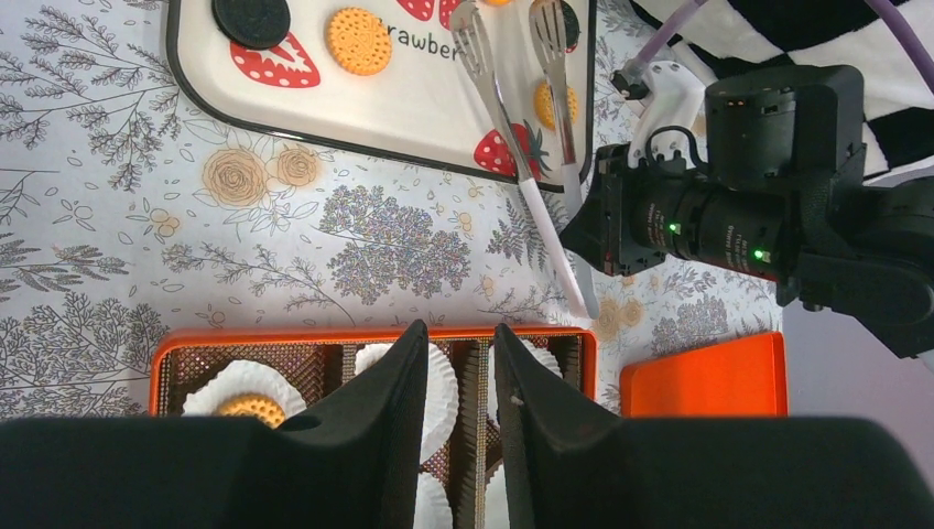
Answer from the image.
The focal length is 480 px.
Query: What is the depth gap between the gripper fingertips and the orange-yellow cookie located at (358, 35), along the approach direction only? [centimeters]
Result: 27.6 cm.
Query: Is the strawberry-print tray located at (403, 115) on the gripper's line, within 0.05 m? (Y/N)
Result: N.
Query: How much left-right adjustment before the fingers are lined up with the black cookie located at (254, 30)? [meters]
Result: 0.140 m to the left.
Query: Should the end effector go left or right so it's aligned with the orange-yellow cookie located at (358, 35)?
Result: Left.
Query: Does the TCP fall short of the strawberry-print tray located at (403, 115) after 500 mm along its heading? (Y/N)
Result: N.
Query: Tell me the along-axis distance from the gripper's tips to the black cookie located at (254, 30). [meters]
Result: 0.237 m.
